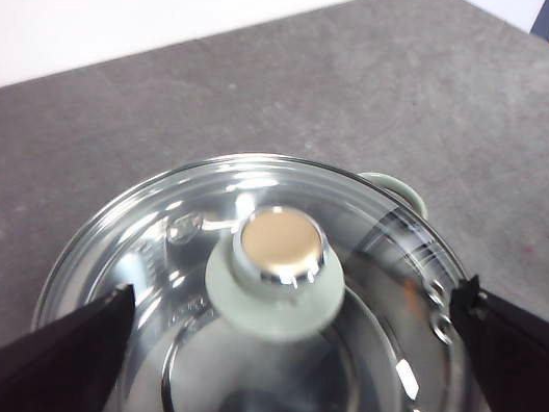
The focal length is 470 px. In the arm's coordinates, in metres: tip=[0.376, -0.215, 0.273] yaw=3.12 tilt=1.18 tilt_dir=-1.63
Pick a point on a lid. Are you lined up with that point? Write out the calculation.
Lid: pixel (258, 307)
Going straight down, the gripper lands: below the image
Gap right in the image: about -0.010 m
Gap up in the image: about 0.054 m
Image right, in the arm's axes = (cos(yaw), sin(yaw)) = (cos(3.12), sin(3.12)) = (-1.000, 0.022)
Image up, in the arm's axes = (-sin(yaw), cos(yaw)) = (-0.022, -1.000)
Move = gap right * image right + gap up * image up = -0.010 * (-1.000, 0.022) + 0.054 * (-0.022, -1.000) = (0.009, -0.054) m
New position = tip + move = (0.376, -0.215) + (0.009, -0.054) = (0.385, -0.269) m
Length of the move = sqrt(0.009^2 + (-0.054)^2) = 0.055 m
Lined up (within 0.02 m)? 0.055 >= 0.02, so no
